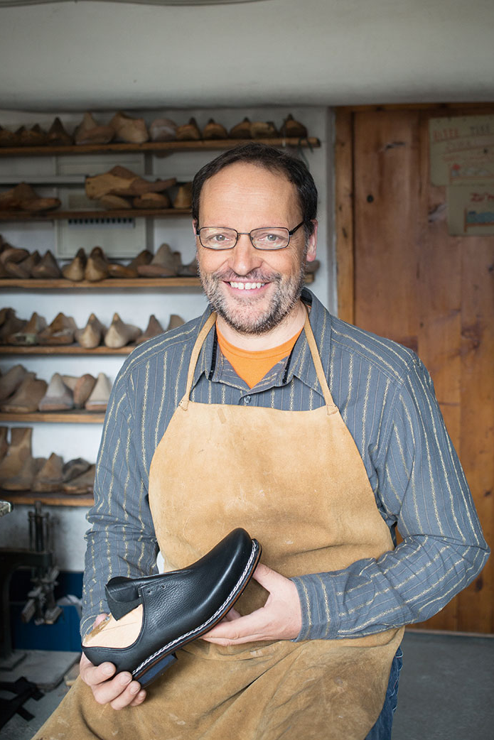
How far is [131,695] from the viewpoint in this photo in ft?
4.31

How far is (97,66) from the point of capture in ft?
9.72

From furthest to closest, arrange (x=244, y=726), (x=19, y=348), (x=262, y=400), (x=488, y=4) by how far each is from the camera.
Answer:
(x=19, y=348), (x=488, y=4), (x=262, y=400), (x=244, y=726)

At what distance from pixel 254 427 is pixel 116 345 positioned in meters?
1.70

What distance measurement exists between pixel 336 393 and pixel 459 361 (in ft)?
6.07

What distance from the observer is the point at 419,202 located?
10.5ft

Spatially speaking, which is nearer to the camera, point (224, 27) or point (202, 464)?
point (202, 464)

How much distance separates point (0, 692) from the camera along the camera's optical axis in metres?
2.91

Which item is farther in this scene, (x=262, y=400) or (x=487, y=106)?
(x=487, y=106)

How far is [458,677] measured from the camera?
2.98m

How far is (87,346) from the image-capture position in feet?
10.3

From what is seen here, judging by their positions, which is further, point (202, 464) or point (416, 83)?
point (416, 83)

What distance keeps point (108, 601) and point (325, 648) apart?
16.8 inches

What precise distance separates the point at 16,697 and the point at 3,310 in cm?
164

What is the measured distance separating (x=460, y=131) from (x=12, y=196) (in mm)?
1992

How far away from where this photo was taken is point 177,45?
290cm

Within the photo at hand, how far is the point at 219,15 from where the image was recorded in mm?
2877

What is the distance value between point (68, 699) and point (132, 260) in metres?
2.15

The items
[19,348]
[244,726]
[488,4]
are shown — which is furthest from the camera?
[19,348]

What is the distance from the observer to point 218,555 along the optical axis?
128 centimetres

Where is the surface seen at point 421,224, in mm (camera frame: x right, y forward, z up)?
(785, 3200, 656)

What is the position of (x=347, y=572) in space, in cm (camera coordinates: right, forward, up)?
(20, 143, -40)

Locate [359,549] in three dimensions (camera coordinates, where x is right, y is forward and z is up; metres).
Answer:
(0.24, 1.52, -0.38)
